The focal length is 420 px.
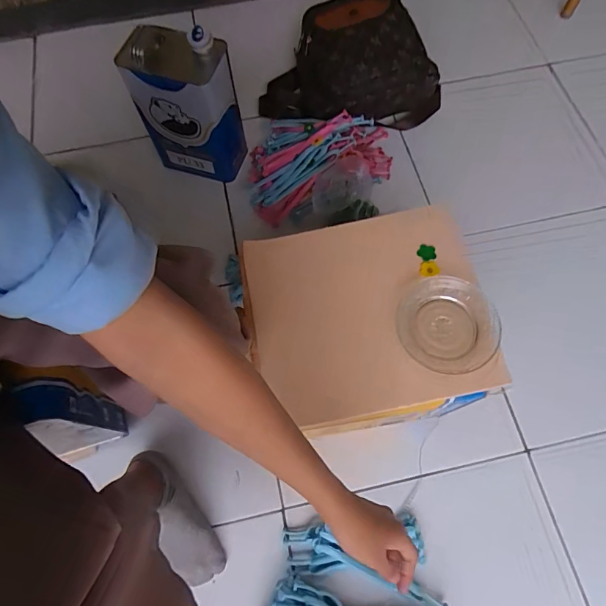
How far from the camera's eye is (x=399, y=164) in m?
0.864

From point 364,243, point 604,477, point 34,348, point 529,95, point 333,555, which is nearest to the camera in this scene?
point 34,348

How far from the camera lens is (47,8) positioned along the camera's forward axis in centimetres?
97.9

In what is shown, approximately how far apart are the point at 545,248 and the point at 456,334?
49.1cm

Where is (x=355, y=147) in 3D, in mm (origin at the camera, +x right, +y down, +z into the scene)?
(104, -309, 829)

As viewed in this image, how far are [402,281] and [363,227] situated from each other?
88mm

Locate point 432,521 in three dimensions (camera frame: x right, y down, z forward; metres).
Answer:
(0.195, 0.328, 0.623)

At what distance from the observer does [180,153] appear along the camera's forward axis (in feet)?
2.632

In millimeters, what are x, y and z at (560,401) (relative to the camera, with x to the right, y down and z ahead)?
(484, 185, 781)

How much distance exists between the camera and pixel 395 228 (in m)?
0.529

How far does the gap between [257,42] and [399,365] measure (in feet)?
3.019

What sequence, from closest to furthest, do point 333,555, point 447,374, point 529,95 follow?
point 447,374 → point 333,555 → point 529,95

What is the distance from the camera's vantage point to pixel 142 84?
26.46 inches

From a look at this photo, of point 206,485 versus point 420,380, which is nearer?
point 420,380

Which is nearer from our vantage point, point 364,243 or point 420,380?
point 420,380

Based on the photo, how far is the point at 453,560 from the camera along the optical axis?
1.968 ft

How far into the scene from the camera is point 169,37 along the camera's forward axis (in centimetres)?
67.2

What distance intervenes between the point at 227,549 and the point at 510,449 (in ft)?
1.514

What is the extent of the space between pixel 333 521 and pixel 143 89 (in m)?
0.692

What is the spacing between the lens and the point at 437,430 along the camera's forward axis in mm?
683

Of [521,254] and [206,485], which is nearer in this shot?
[206,485]

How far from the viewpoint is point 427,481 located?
2.132 feet

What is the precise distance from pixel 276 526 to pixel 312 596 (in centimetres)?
10.3
